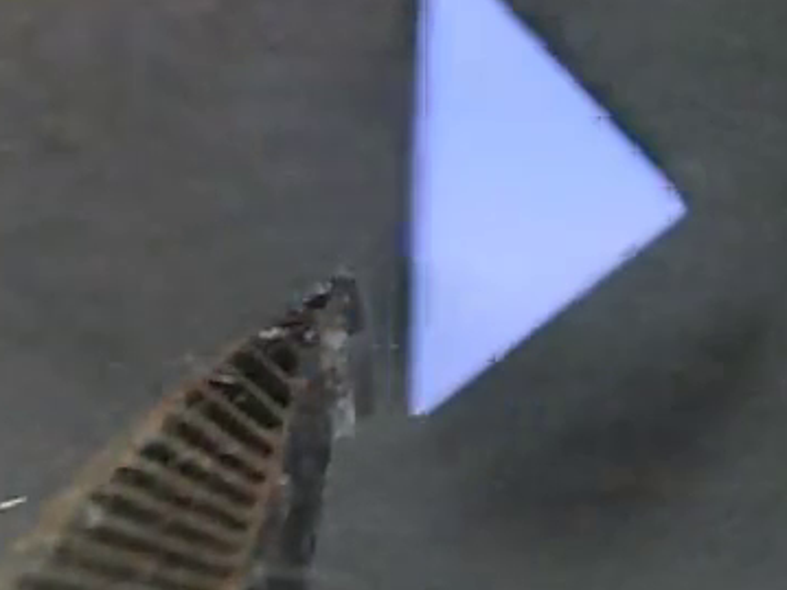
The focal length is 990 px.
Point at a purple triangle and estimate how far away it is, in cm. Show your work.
Pixel: (514, 189)
Opposite edges: (408, 175), (671, 183)
Size in the image = √((671 - 408)² + (183 - 175)²) = 263 px
True size ≈ 3.7 cm
Distance from the camera = focal length × true size / size in the image = 990 × 3.7 / 263 = 13.9 cm
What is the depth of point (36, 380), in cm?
14.7
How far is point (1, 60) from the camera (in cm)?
12.7
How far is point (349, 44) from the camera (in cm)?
12.8
